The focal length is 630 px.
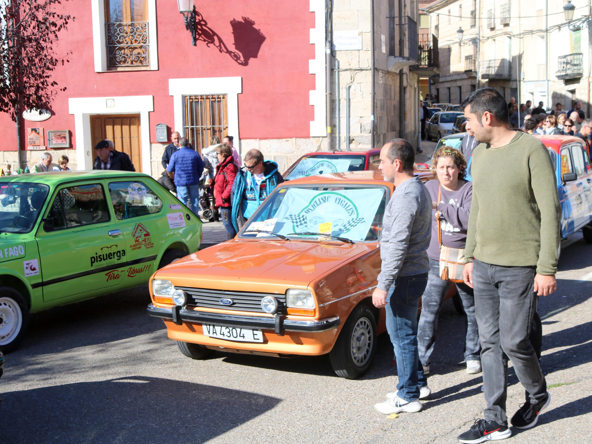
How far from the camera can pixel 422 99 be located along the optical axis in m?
55.9

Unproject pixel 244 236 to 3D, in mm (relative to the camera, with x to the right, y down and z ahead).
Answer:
(-480, 135, 5907)

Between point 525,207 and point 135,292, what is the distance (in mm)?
5922

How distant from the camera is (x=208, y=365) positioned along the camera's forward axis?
5.33 m

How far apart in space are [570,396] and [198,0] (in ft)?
44.4

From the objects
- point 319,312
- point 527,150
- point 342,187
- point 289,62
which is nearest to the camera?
point 527,150

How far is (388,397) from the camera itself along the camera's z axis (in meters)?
4.30

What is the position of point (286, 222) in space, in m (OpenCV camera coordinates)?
(-0.09, 0.01, 5.82)

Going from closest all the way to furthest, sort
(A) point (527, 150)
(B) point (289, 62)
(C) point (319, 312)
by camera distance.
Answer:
(A) point (527, 150), (C) point (319, 312), (B) point (289, 62)

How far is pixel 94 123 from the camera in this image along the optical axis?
54.5 feet

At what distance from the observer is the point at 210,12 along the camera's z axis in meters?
15.4

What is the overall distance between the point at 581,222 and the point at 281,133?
804 centimetres

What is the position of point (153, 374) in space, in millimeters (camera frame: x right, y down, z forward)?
(-1161, 1242, 5148)

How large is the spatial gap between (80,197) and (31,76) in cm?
466

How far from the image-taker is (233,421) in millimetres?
4188

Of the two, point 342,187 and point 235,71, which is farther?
point 235,71

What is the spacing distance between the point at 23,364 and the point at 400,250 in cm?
354

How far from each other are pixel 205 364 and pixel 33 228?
226 cm

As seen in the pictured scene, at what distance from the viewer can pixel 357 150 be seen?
10704 millimetres

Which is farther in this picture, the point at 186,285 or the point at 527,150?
the point at 186,285

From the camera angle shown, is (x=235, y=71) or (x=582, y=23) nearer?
(x=235, y=71)

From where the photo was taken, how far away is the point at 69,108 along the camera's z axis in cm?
1628

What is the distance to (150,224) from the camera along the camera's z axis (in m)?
7.27
